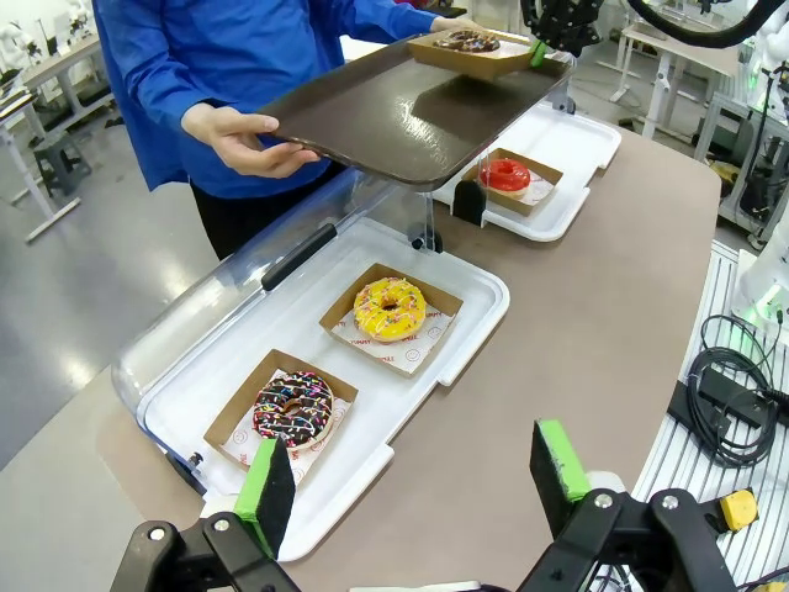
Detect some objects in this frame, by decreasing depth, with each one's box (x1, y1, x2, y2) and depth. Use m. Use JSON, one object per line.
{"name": "white plastic tray", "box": [433, 102, 621, 242], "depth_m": 0.854}
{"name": "red donut", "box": [481, 158, 530, 192], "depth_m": 0.741}
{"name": "clear plastic lid", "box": [112, 169, 434, 429], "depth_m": 0.583}
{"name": "yellow donut", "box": [354, 278, 427, 342], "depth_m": 0.583}
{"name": "chocolate sprinkled donut", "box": [434, 30, 501, 53], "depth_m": 0.522}
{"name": "white plastic tray", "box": [138, 218, 509, 561], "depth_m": 0.514}
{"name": "chocolate sprinkled donut", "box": [253, 371, 333, 450], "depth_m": 0.475}

